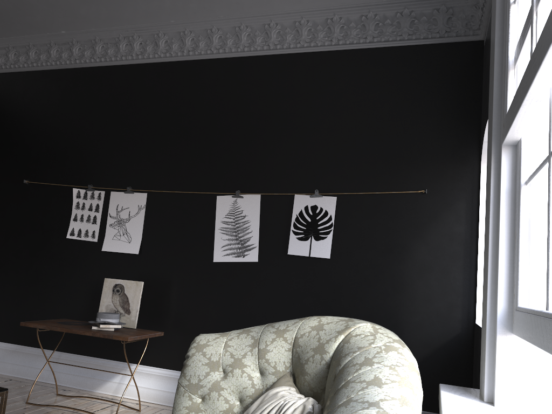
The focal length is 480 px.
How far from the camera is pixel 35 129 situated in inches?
222

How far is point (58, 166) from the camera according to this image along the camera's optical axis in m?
5.45

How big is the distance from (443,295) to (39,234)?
4329mm

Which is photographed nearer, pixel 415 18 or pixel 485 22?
pixel 485 22

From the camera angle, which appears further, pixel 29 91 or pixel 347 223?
pixel 29 91

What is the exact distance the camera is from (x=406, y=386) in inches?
64.3

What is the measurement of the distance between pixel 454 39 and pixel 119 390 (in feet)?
15.0

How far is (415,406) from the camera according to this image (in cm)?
153

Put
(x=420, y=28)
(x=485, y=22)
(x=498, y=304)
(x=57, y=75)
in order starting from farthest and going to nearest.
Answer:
(x=57, y=75)
(x=420, y=28)
(x=485, y=22)
(x=498, y=304)

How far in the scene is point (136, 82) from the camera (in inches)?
208

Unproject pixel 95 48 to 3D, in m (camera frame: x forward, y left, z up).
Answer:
(5.44, 2.05, 1.91)

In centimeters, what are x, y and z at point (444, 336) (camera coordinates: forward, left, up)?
(395, -140, -99)

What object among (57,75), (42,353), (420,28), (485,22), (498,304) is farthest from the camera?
(57,75)

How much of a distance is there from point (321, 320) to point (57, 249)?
12.7 feet

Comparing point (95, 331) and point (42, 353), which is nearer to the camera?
point (95, 331)

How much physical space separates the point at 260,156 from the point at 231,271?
1166 mm

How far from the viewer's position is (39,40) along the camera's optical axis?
5688mm

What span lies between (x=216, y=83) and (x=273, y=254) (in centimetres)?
189

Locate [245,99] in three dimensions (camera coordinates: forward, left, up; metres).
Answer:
(4.84, 0.31, 1.18)

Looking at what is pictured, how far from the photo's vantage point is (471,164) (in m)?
4.08

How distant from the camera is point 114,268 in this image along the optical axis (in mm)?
5025

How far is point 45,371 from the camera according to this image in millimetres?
5063

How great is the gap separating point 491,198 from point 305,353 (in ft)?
3.63
